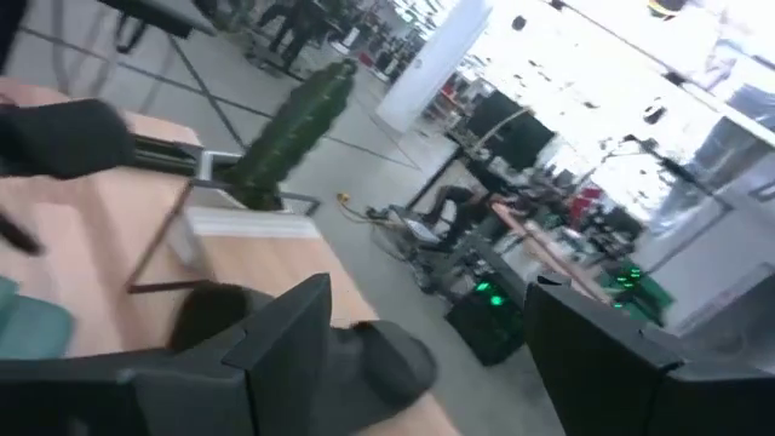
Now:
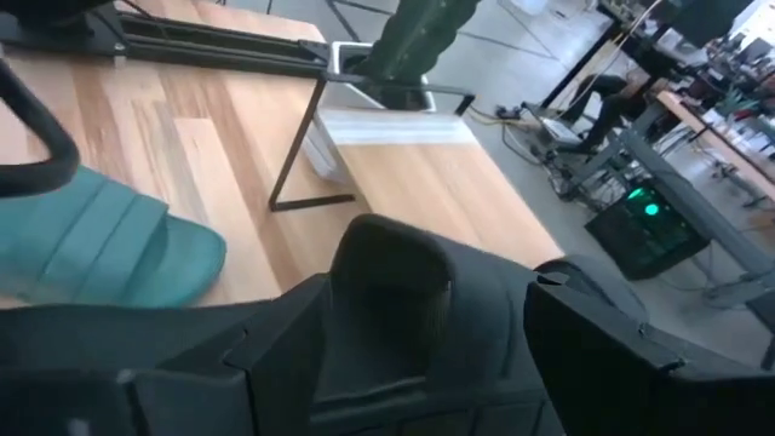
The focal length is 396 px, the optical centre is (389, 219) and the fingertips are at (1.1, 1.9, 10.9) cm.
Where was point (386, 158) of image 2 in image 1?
[241, 248]
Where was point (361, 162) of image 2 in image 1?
[218, 250]
